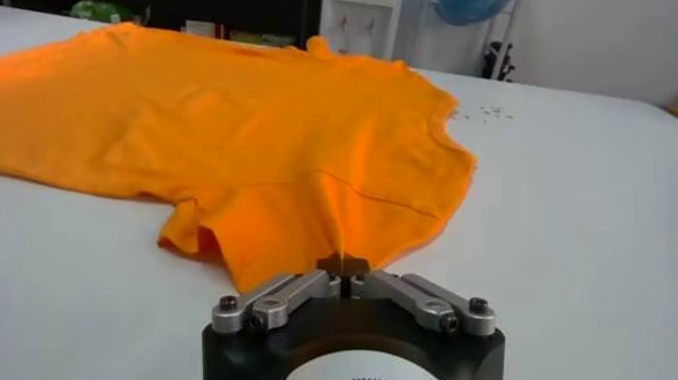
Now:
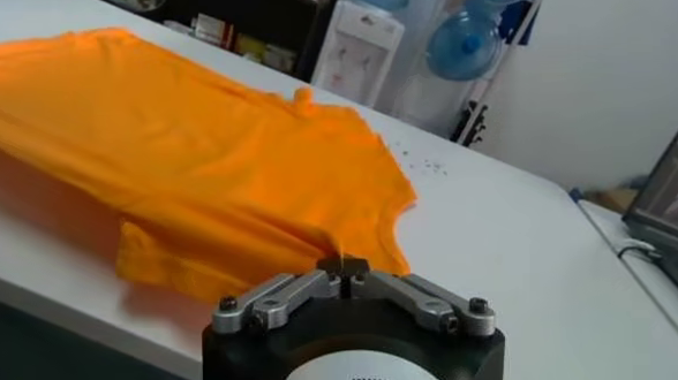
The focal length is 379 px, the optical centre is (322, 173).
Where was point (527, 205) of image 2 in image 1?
[623, 133]
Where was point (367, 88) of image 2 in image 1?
[378, 53]
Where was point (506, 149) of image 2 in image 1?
[541, 86]
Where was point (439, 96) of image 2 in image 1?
[456, 46]
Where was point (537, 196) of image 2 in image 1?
[628, 120]
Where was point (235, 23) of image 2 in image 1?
[225, 22]
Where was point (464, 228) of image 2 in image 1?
[564, 179]
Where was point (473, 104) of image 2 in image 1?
[496, 45]
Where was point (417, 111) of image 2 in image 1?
[435, 67]
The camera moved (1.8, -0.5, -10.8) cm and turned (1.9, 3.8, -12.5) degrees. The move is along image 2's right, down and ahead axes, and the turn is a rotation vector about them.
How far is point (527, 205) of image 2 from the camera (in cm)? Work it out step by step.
Same point in image 1: (623, 133)
Lens distortion: small
Corrected for the turn = (623, 133) rotated by (-1.9, -3.8, 12.5) degrees = (584, 207)
Parallax in x = 584 - 527 = 57 px
Pixels from centre = 584 - 322 = 262 px
Depth = (focal length × move right - pixels from centre × move ahead) / parallax = (379 × 1.8 - 262 × (-10.8)) / 57 = (682.2 - (-2829.6)) / 57 = 3511.8 / 57 = 61.6 cm
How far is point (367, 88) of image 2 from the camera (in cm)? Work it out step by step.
Same point in image 1: (378, 53)
Lens distortion: small
Corrected for the turn = (378, 53) rotated by (-1.9, -3.8, 12.5) degrees = (375, 80)
Parallax in x = 375 - 367 = 8 px, too small to triangulate
Depth ≈ 167.8 cm
